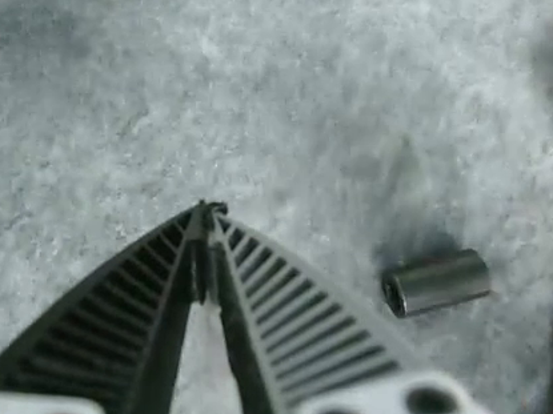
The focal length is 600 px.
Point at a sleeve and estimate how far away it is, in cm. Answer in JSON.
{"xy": [436, 284], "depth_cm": 20.3}
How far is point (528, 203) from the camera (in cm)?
22.1
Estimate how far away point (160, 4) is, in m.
0.219
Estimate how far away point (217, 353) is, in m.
0.201
